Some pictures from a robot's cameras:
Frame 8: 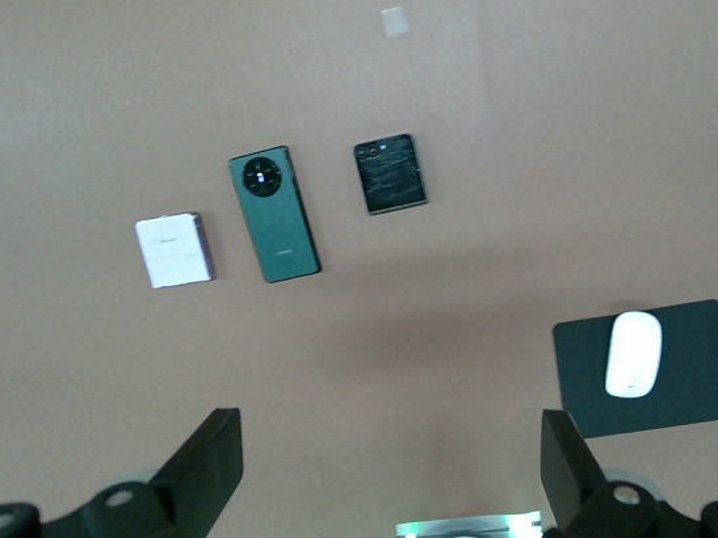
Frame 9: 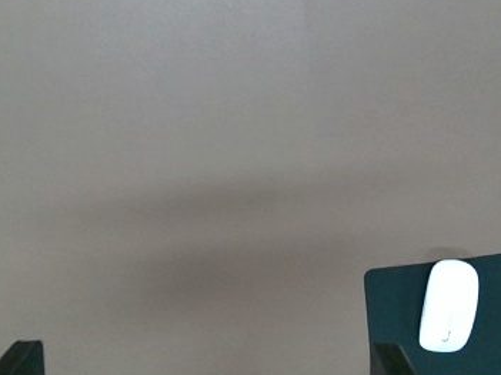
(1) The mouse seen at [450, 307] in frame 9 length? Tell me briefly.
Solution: About 11.2 cm.
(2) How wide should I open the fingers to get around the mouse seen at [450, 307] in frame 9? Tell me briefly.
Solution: Something like 6.0 cm.
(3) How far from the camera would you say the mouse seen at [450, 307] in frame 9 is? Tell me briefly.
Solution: The camera is 62.5 cm from the mouse seen at [450, 307] in frame 9.
